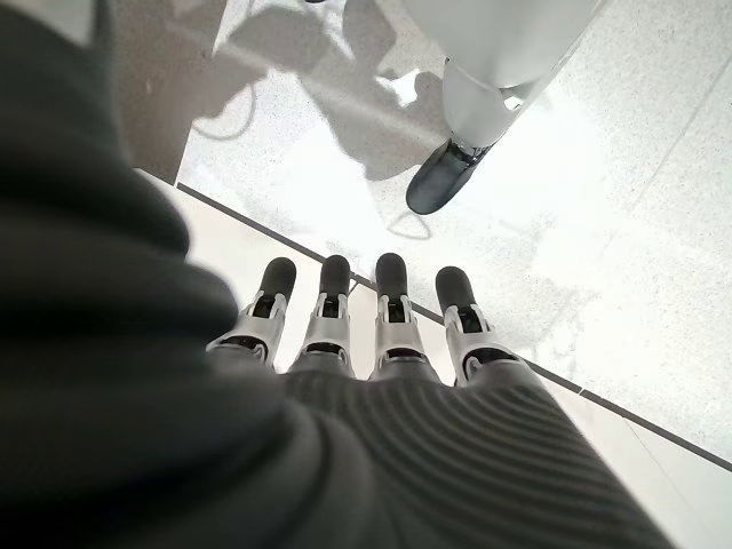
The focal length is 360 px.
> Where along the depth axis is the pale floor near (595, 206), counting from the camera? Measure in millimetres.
About 506 mm.
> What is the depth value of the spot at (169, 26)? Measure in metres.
About 0.606 m.
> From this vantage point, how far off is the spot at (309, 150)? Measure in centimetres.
About 58.3 cm.
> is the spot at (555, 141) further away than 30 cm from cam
Yes.
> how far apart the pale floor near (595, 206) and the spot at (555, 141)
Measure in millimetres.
About 106 mm.
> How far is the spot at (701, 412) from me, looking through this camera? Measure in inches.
About 20.7 in.
